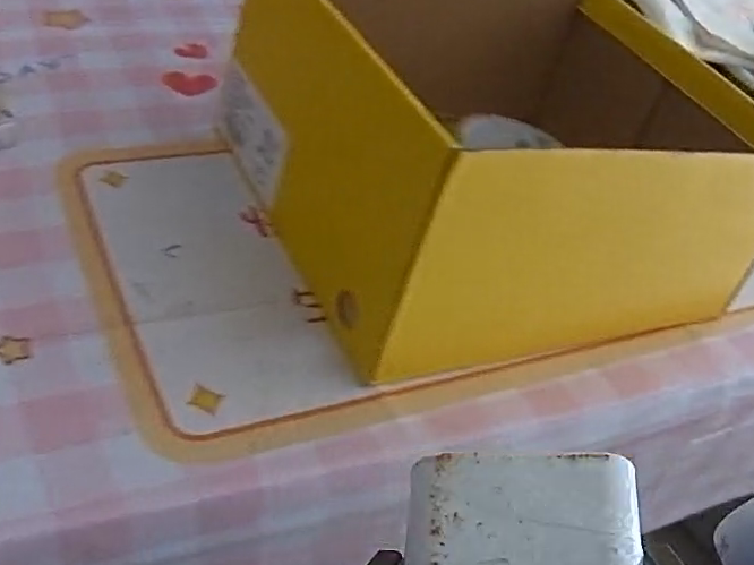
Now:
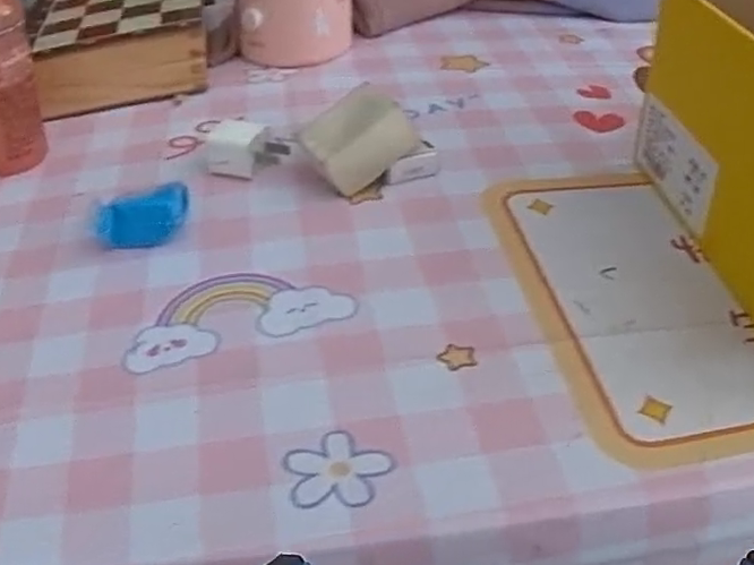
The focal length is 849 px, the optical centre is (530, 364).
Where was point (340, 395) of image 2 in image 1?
out of view
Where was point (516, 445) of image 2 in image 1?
[66, 443]
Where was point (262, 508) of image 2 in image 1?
out of view
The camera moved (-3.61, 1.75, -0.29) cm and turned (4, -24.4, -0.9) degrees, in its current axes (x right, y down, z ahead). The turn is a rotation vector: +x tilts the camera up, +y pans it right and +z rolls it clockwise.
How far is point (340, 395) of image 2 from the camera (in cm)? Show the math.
Same point in image 1: out of view, so can't triangulate
Estimated depth ≈ 32.8 cm
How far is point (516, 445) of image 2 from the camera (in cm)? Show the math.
Same point in image 1: (66, 443)
Lens distortion: too large to triangulate
Estimated depth ≈ 31.7 cm
